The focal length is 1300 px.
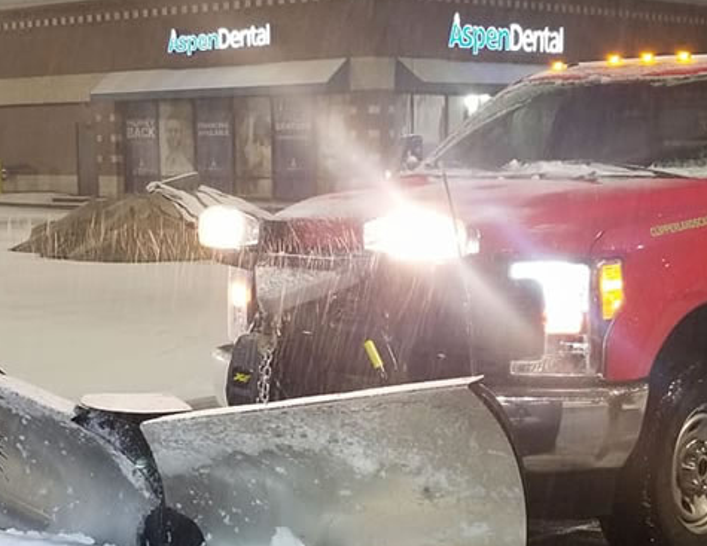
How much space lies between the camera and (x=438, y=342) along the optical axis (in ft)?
15.6

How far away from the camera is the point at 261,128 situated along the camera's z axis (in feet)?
111

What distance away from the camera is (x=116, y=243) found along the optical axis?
60.5 ft

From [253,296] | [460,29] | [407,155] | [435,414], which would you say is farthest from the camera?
[460,29]

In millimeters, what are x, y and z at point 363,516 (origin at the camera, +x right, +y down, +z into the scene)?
(32, 769, 4075)

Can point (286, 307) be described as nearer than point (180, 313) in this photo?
Yes

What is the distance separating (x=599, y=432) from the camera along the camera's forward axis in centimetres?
452

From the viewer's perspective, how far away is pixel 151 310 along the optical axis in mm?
12644

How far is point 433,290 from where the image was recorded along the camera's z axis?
15.6ft

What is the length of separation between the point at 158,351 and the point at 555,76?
445 centimetres

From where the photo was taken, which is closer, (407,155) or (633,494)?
(633,494)

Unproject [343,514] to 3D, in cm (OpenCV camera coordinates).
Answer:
(-3, 76, 409)

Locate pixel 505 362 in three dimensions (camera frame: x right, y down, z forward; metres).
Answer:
(0.55, 0.32, 4.66)

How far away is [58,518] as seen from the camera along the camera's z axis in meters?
4.68

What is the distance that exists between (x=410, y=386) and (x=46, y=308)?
9.56 metres

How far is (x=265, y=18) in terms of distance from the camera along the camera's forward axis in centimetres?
3289

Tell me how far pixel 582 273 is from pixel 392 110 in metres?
26.4

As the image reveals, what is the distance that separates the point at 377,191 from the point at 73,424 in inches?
76.3

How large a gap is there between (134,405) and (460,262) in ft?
4.09

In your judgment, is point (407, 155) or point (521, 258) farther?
point (407, 155)

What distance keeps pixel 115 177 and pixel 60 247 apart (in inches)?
756

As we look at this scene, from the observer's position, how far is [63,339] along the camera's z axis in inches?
421

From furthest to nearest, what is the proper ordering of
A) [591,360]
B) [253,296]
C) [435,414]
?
[253,296] → [591,360] → [435,414]
